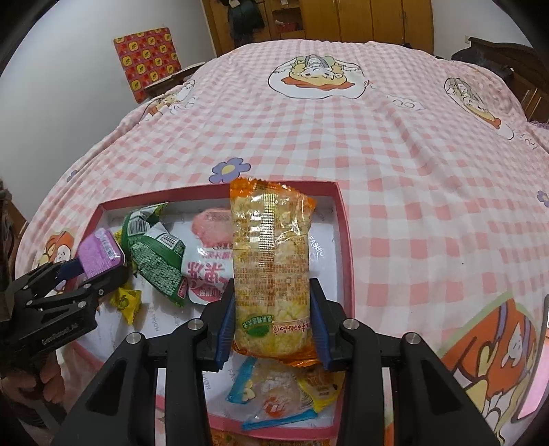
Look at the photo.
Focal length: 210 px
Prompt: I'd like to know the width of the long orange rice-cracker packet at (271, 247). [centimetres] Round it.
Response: 4 centimetres.

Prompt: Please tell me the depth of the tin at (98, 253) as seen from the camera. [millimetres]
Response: 149 millimetres.

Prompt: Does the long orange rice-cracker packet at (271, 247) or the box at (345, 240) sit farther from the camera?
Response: The box.

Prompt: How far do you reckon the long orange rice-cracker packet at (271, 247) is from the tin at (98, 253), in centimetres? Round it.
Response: 17 centimetres.

